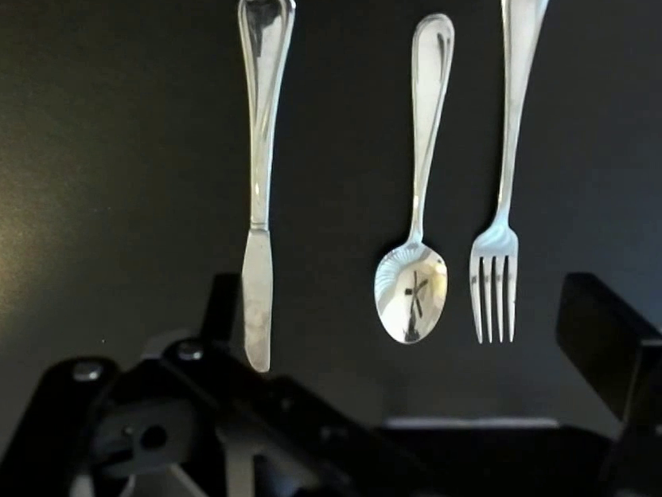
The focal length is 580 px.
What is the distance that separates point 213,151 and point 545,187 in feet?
0.535

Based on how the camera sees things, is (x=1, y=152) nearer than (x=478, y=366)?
Yes

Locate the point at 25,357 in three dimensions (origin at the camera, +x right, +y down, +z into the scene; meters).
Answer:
(-0.188, 0.067, 0.351)

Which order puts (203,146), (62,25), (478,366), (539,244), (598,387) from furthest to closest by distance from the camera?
(478,366), (539,244), (203,146), (62,25), (598,387)

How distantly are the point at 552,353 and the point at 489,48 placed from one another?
0.643ft

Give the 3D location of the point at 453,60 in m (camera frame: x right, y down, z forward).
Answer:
(0.053, -0.081, 0.254)

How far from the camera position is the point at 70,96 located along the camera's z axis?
0.835 feet

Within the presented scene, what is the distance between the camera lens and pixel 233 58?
249 millimetres

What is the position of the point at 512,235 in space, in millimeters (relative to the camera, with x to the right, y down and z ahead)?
(94, -7, 308)

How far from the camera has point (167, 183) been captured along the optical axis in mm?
283

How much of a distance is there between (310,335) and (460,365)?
3.77 inches

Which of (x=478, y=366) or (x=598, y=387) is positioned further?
(x=478, y=366)

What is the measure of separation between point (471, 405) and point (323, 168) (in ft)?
0.661

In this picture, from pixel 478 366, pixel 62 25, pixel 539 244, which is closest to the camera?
pixel 62 25

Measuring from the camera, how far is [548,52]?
10.01 inches

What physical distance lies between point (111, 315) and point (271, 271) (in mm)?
100

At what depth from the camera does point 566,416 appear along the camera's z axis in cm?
39.8

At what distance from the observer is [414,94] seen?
263mm

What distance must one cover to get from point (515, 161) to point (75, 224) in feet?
0.728

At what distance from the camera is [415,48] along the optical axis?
9.85 inches

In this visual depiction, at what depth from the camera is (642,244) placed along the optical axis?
316 millimetres

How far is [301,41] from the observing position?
0.807 ft
